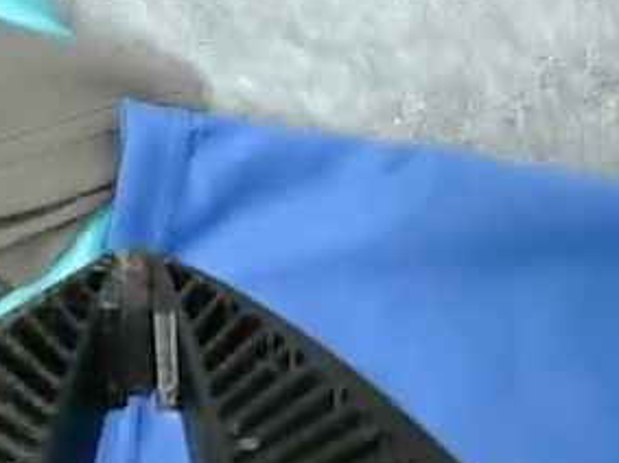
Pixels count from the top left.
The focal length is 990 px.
Seen from the camera, the point at (598, 112) lies at a depth of 270 millimetres.
Seen from the camera, the point at (18, 274) lies at a depth of 233 millimetres.
Seen from the camera, the point at (510, 22) lies at a depth of 268 millimetres.
